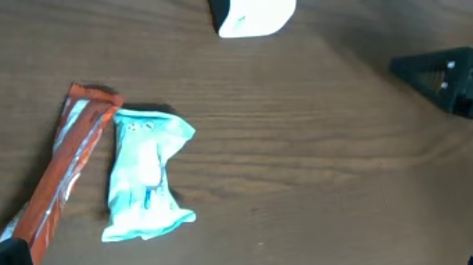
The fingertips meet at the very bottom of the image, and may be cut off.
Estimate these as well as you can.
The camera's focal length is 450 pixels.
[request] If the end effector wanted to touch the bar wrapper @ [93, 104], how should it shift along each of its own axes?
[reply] Left 0.143 m / down 0.110 m / forward 0.301 m
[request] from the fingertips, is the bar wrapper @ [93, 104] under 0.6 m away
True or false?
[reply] True
